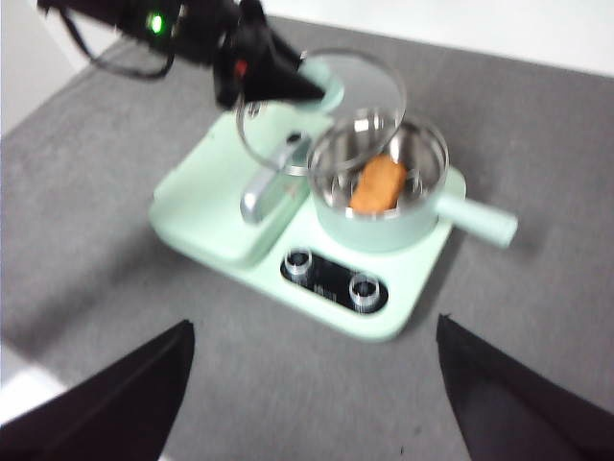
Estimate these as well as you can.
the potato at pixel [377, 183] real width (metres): 0.046
